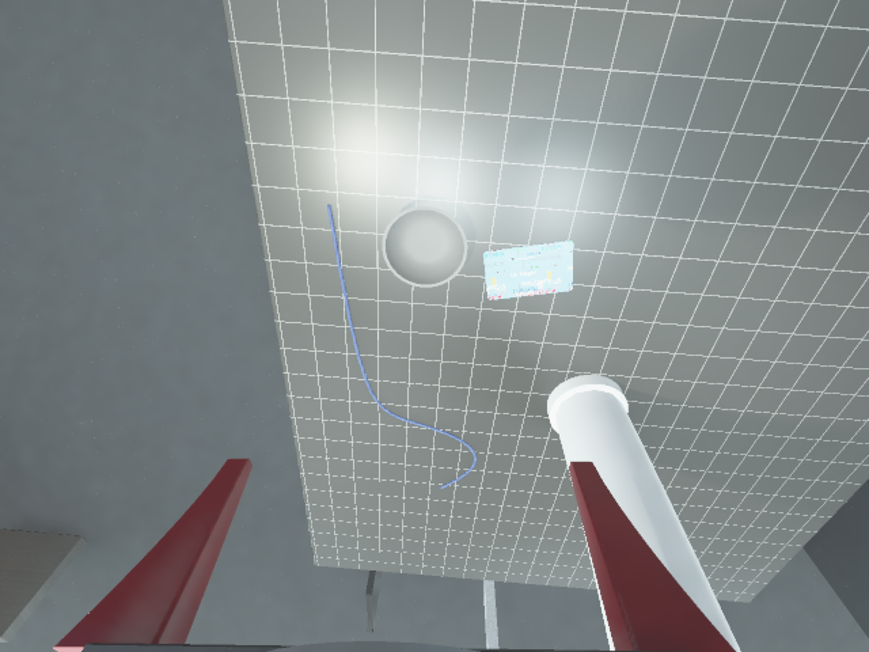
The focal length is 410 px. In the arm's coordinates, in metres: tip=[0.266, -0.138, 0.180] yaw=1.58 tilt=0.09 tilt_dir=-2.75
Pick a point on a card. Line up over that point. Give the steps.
Card: pixel (528, 270)
Where the gripper would land: (440, 213)
Offset right in the picture ≈ 0.088 m
Offset up in the picture ≈ -0.063 m
Picture right, in the arm's axes = (cos(yaw), sin(yaw)) = (cos(1.58), sin(1.58)) = (-0.009, 1.000)
Picture up, in the arm's axes = (-sin(yaw), cos(yaw)) = (-1.000, -0.009)
Move = offset right × picture right + offset up × picture up = 0.088 × (-0.009, 1.000) + (-0.063) × (-1.000, -0.009) = (0.062, 0.089) m
Goal = tip + move = (0.266, -0.138) + (0.062, 0.089) = (0.328, -0.049) m
Length of the move = √(0.062² + 0.089²) = 0.108 m
Already lined up (within 0.02 m)? 0.108 ≥ 0.02, so no
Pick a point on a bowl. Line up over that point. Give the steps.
Bowl: pixel (424, 246)
Where the gripper would land: (440, 213)
Offset right in the picture ≈ -0.015 m
Offset up in the picture ≈ -0.037 m
Picture right, in the arm's axes = (cos(yaw), sin(yaw)) = (cos(1.58), sin(1.58)) = (-0.009, 1.000)
Picture up, in the arm's axes = (-sin(yaw), cos(yaw)) = (-1.000, -0.009)
Move = offset right × picture right + offset up × picture up = -0.015 × (-0.009, 1.000) + (-0.037) × (-1.000, -0.009) = (0.037, -0.015) m
Goal = tip + move = (0.266, -0.138) + (0.037, -0.015) = (0.303, -0.153) m
Length of the move = √(0.037² + (-0.015)²) = 0.040 m
Already lined up (within 0.02 m)? 0.040 ≥ 0.02, so no
